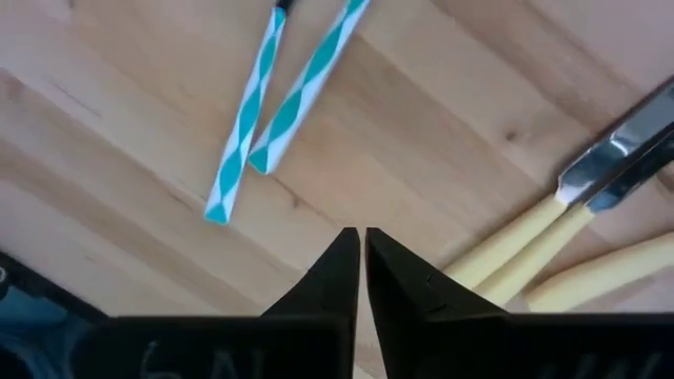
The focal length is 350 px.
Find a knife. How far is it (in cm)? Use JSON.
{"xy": [647, 120], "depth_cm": 16.1}
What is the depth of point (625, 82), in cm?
15.7
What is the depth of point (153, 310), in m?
0.272
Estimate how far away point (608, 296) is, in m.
0.199
